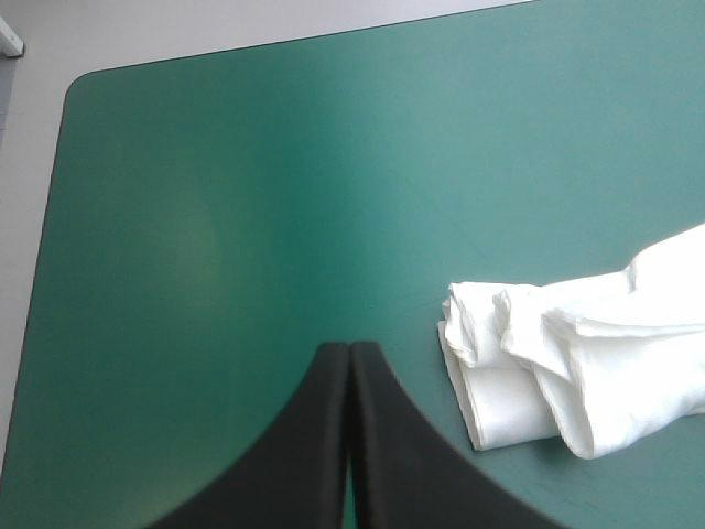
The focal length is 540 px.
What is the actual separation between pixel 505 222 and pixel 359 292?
14.6 centimetres

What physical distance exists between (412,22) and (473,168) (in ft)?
0.670

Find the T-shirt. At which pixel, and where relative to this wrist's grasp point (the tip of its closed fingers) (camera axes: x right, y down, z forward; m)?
[573, 365], offset (0.167, 0.064, 0.290)

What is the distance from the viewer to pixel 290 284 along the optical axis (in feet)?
1.623

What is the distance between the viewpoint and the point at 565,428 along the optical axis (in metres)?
0.387

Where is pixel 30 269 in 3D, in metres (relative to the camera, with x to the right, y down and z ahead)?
(-0.314, 0.032, 0.544)

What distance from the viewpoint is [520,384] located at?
40.8 cm

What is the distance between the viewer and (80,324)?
0.505m

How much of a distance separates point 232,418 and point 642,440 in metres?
0.314

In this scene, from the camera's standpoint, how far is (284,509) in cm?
6.1

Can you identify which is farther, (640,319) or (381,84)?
(381,84)

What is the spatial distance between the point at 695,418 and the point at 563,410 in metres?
0.101

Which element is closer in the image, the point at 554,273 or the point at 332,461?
the point at 332,461

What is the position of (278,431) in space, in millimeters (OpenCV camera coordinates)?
(-10, 29, 81)

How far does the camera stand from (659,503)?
0.384 metres

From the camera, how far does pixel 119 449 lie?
0.451 meters

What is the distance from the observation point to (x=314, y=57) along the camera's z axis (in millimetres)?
613
